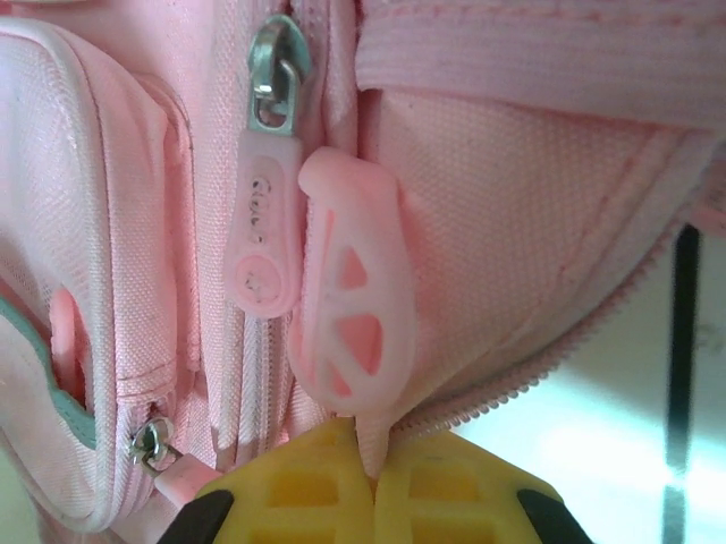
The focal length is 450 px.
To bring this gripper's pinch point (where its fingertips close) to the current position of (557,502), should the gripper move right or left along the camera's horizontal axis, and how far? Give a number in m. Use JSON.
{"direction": "right", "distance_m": 0.024}

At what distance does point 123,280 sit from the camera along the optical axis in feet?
0.32

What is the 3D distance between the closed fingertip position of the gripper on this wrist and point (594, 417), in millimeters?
49

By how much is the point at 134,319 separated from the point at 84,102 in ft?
0.15

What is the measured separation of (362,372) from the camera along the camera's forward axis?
0.220ft

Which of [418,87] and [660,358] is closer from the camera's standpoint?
[418,87]

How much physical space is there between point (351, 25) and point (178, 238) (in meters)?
0.06

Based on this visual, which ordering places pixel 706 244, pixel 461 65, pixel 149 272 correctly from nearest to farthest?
pixel 461 65 < pixel 706 244 < pixel 149 272

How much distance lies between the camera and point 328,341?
0.07 meters

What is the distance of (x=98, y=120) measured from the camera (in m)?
0.09

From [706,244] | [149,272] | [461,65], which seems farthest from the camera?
[149,272]

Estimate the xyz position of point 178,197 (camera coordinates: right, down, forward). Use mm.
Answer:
(-42, -18, 102)

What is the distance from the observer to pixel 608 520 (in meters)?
0.10

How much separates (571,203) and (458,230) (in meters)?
0.01

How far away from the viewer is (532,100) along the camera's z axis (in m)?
0.05

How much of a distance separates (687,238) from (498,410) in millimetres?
58

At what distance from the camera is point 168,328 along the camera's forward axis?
106 mm

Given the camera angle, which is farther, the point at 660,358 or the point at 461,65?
the point at 660,358

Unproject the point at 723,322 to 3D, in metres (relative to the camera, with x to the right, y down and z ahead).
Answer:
(0.064, 0.008, 0.079)

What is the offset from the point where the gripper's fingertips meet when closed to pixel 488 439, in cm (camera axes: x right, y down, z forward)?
(3.1, 0.8, 2.5)

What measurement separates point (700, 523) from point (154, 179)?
0.14 m

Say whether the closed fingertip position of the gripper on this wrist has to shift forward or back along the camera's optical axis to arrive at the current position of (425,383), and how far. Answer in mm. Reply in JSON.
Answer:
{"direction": "back", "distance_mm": 24}

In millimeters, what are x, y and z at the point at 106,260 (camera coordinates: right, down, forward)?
(-56, -4, 96)

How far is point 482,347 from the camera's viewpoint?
6.5 centimetres

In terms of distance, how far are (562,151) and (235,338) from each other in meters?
0.07

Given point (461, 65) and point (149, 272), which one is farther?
point (149, 272)

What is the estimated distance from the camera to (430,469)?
7.0cm
